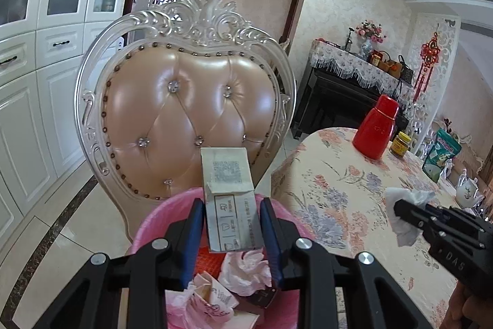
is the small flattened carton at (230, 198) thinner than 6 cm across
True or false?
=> true
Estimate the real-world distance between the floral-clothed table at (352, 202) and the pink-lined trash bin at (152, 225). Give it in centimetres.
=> 43.0 cm
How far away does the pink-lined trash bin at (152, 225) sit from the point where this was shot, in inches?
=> 9.6 in
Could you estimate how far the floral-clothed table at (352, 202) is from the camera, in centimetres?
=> 42.9 cm
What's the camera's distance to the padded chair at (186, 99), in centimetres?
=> 41.3 cm
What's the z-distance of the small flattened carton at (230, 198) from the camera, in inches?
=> 4.8 in
